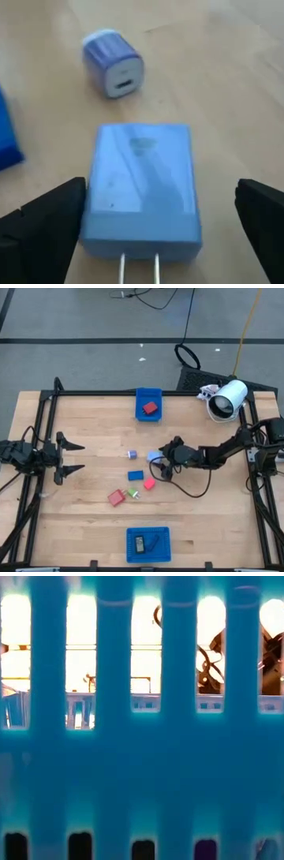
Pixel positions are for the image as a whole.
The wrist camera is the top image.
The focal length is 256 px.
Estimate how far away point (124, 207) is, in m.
0.10
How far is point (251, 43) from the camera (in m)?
0.20
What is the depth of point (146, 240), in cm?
8.8
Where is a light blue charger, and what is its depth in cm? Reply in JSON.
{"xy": [143, 189], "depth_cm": 9.9}
